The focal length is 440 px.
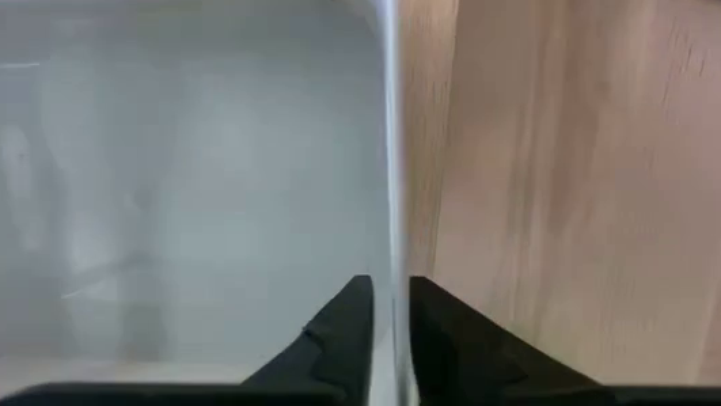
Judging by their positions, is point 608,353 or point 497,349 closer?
point 497,349

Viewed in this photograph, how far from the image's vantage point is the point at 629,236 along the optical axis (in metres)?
0.177

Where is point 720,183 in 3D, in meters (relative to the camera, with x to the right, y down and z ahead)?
(0.139, -0.007, 0.169)

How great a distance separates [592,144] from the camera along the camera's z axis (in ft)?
0.569

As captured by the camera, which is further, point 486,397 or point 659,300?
point 659,300

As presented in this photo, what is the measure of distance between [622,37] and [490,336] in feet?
0.483

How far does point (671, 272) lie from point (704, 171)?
0.135 ft

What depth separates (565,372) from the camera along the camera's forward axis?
2.41 inches

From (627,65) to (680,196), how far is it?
0.055 m

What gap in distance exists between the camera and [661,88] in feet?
0.547

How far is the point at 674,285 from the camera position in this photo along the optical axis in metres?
0.177

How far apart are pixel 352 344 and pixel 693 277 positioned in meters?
0.173

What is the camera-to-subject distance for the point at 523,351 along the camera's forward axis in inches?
2.66

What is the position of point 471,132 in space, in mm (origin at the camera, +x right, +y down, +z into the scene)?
(45, -28, 179)

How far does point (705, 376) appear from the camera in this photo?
18.1cm

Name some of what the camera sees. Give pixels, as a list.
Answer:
- whitish-grey basket (152,177)

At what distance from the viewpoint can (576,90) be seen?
0.171m
